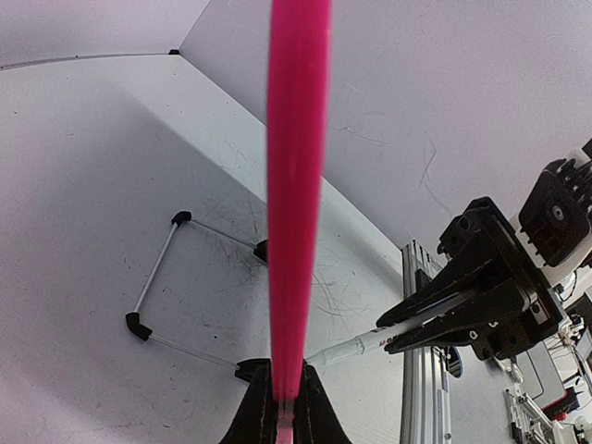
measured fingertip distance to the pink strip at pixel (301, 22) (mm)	97
